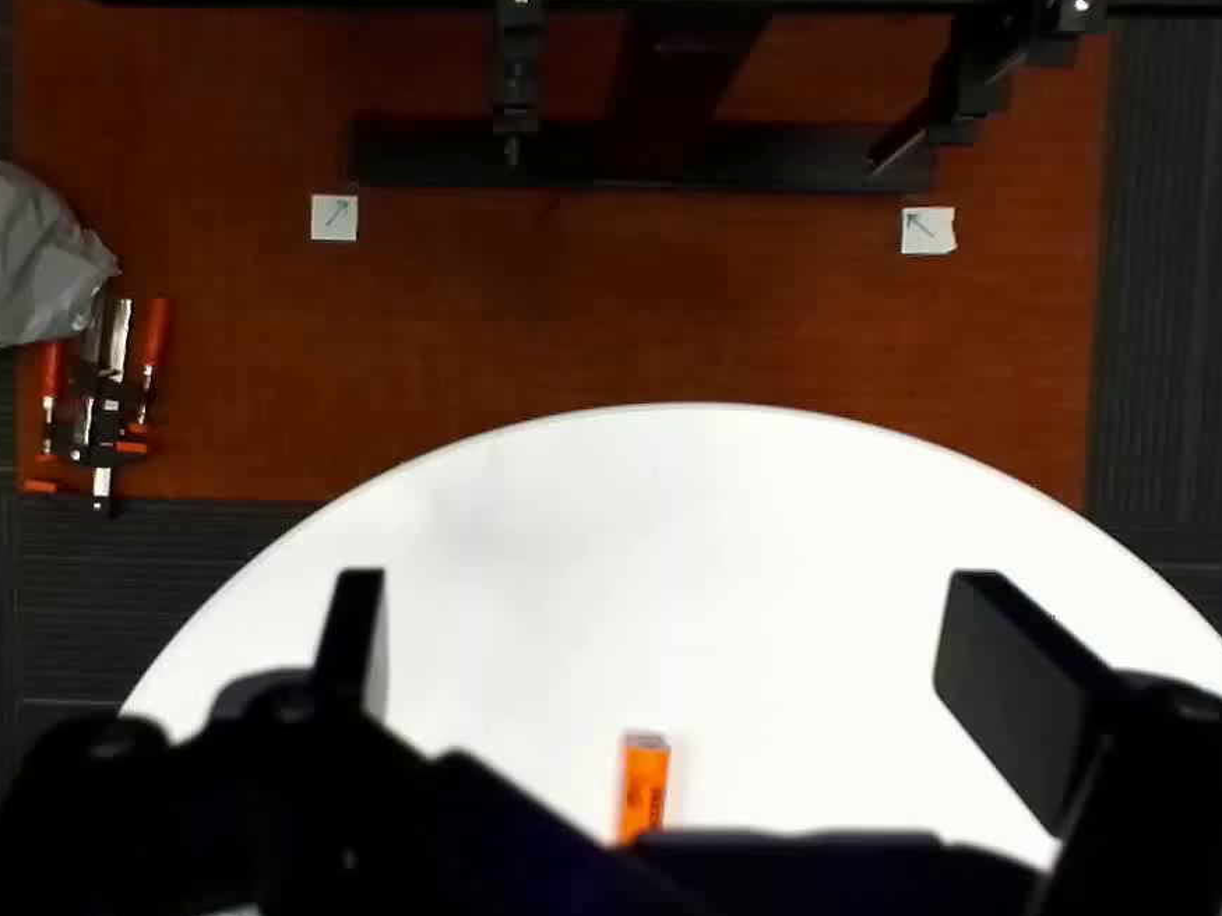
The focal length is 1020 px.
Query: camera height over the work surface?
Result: Approximately 44.6 cm
